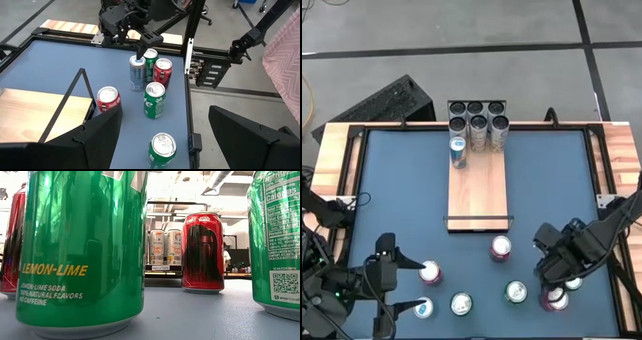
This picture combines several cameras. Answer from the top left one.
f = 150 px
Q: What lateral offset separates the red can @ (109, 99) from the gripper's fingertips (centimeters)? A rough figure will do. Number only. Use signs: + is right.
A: -12
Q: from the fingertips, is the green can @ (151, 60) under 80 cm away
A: Yes.
